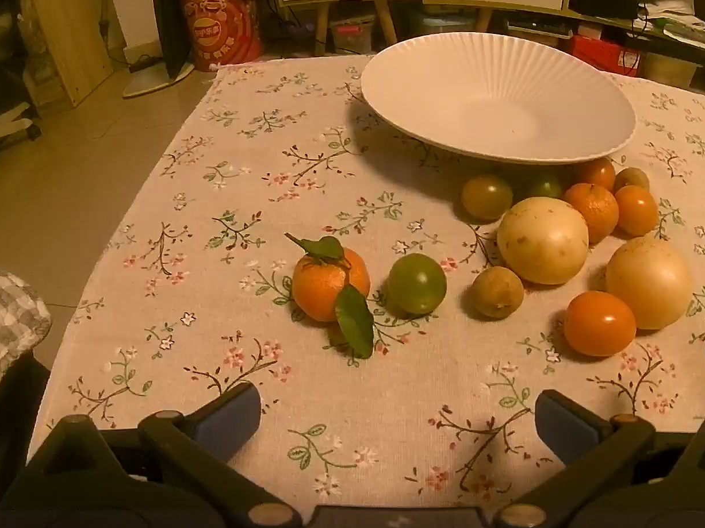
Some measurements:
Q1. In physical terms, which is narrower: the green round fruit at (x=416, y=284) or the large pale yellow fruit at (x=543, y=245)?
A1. The green round fruit

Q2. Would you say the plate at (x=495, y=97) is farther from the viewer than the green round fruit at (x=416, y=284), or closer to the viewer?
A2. Farther

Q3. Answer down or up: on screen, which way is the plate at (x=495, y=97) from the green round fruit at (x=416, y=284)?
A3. Up

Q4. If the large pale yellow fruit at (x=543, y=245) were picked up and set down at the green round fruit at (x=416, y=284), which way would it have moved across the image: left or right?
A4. Left

